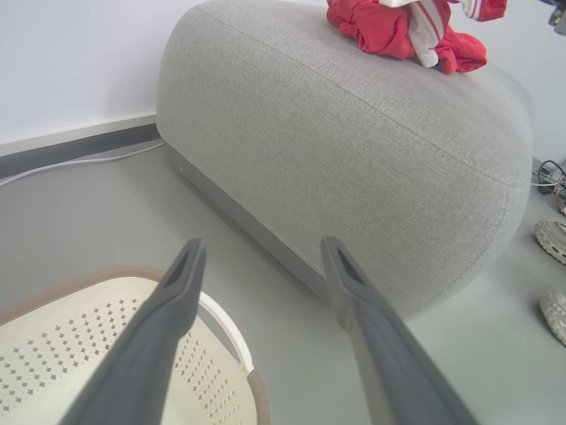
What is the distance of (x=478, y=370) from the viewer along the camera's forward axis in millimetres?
511

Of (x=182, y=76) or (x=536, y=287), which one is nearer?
(x=182, y=76)

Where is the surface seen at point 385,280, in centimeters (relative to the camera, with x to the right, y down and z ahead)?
(12.4, 8.2, 34.7)

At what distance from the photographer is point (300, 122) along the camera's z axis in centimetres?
34.6

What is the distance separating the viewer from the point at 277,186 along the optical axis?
0.391 metres

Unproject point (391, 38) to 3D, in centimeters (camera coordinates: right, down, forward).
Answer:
(13.3, -21.1, 35.8)

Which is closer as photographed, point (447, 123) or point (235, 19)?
point (447, 123)

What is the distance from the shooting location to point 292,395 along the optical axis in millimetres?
382

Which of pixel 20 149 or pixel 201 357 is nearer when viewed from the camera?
pixel 201 357

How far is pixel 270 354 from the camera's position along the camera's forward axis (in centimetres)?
41.4

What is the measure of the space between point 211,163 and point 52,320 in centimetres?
29.2

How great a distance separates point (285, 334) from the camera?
44.4cm

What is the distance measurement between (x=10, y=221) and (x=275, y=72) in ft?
1.528

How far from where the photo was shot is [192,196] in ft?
1.952

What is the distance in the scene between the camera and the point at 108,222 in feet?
1.590

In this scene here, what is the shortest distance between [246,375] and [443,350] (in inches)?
17.27

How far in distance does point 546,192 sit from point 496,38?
68.3 centimetres

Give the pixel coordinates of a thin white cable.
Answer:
(26, 174)
